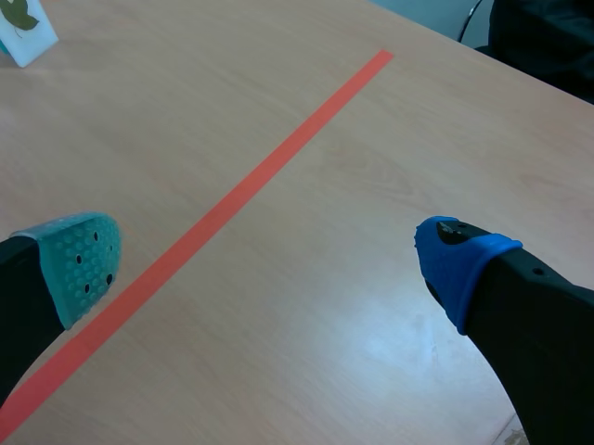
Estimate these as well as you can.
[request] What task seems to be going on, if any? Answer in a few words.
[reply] Unclear; nothing is being held
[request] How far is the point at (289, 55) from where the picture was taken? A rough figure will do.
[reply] About 464 mm.
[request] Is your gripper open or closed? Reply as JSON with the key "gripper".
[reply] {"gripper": "open"}
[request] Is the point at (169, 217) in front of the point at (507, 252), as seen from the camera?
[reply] no
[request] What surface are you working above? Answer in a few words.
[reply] A light wood-look tabletop
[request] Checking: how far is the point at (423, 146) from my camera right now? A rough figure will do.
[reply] 403 mm or so.
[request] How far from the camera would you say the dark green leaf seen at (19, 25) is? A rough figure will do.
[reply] 377 mm.
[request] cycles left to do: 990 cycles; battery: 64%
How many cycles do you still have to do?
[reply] I still have 990 cycles left to do.
